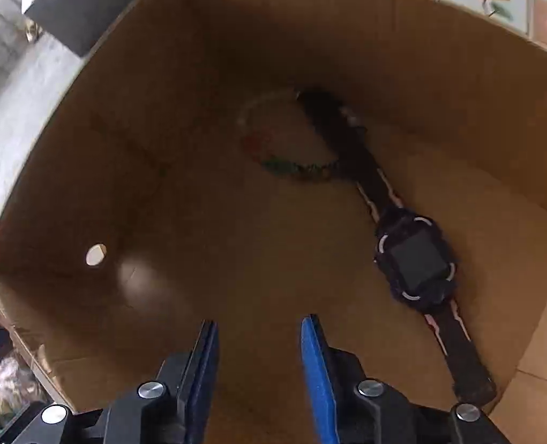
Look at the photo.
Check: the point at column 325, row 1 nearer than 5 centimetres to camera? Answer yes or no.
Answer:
No
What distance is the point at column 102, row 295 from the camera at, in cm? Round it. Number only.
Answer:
22
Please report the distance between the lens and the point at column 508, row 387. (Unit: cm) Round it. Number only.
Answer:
14
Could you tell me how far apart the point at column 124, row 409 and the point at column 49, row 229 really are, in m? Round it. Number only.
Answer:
0.16
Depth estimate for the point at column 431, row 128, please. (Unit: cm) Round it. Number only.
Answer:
18
